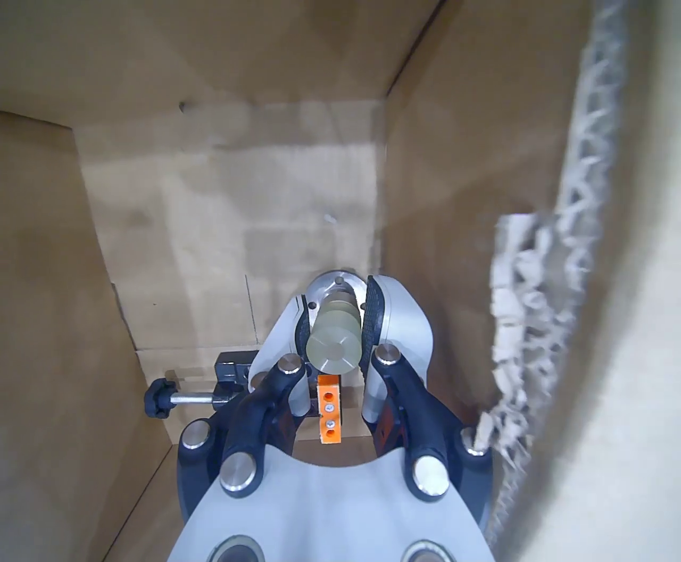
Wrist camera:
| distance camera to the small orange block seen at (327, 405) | 18.9 cm |
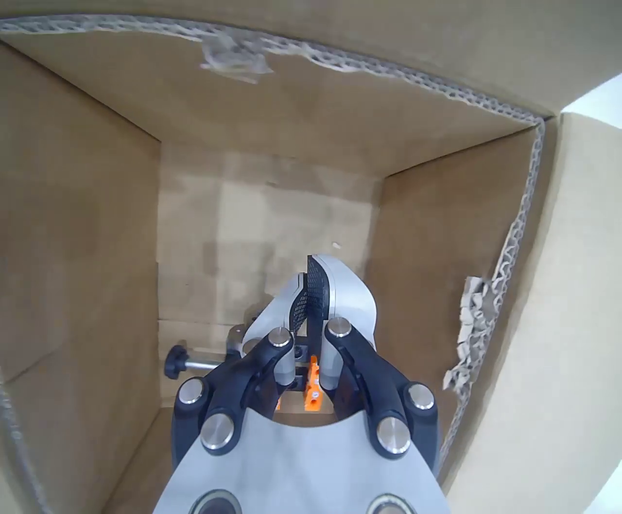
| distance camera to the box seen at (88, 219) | 14.0 cm |
